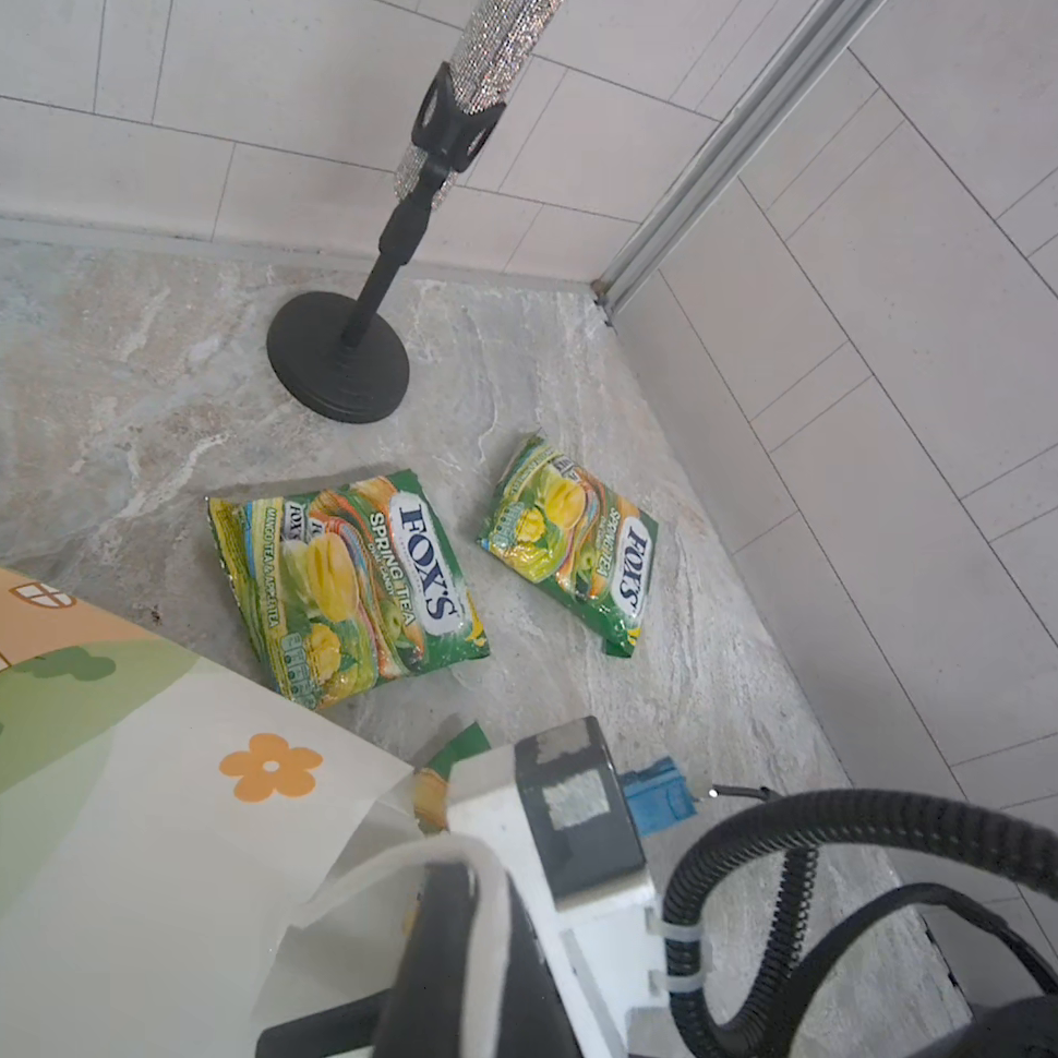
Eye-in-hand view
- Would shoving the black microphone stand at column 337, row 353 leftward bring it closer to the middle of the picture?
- no
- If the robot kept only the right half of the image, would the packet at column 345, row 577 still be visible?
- no
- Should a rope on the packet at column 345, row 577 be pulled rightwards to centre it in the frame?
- yes
